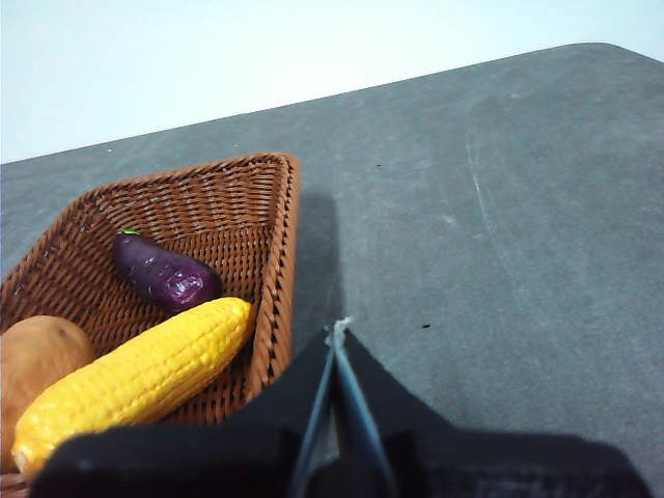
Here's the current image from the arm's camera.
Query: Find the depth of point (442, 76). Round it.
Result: about 70 centimetres
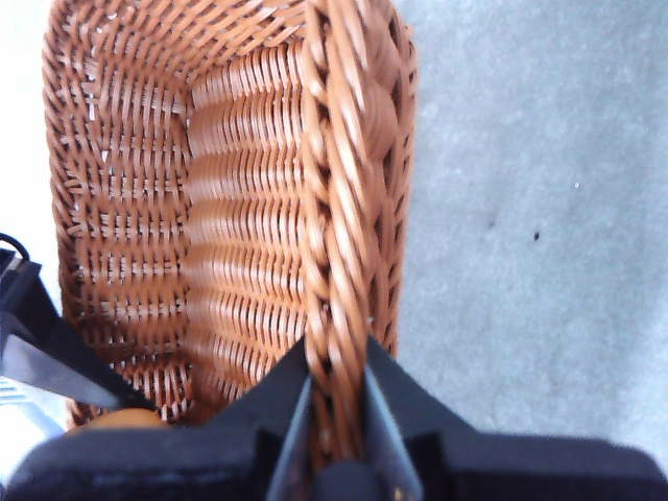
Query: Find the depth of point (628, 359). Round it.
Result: about 22 centimetres
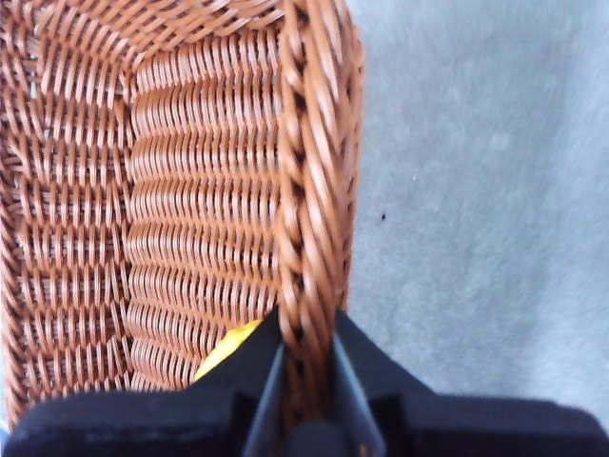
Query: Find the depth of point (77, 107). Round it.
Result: about 22 centimetres
